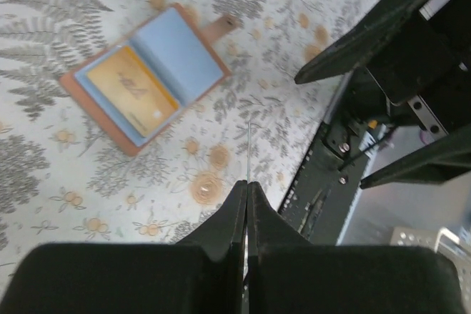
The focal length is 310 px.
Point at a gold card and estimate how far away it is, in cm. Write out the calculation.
Location: (123, 78)
Endpoints: (106, 59), (162, 122)
Size in the image = sqrt((162 - 106)^2 + (122 - 59)^2) = 84 px
Actual size ≈ 8.6 cm
Depth = focal length * actual size / size in the image = 310 * 8.6 / 84 = 31.7 cm
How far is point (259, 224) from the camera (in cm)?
8.8
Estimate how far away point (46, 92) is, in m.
0.30
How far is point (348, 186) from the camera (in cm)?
49.4
